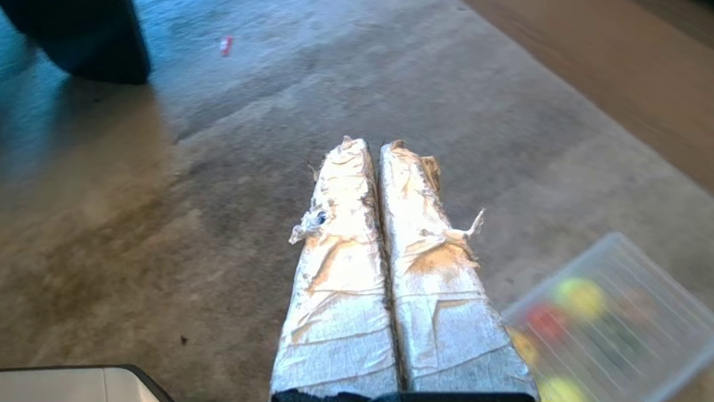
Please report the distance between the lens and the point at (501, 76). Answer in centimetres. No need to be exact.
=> 100 cm from the camera.
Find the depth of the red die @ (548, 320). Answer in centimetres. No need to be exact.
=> About 67 cm.
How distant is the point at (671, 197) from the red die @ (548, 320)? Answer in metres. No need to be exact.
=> Close to 0.36 m.
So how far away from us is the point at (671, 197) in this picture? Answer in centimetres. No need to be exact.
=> About 84 cm.
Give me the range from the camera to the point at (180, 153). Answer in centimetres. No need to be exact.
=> 91 cm.
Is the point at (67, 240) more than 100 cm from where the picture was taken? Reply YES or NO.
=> NO.
